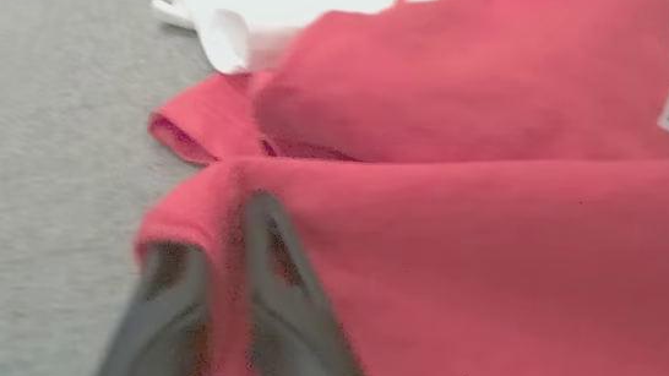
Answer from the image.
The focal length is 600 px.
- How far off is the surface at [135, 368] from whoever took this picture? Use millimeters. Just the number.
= 67
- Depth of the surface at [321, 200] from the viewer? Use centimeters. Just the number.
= 11.2
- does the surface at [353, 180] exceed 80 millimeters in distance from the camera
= yep
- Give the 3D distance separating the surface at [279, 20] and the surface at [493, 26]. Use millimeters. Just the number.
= 66
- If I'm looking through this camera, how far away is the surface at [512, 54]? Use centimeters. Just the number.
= 13.7
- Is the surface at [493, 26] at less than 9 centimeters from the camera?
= nope
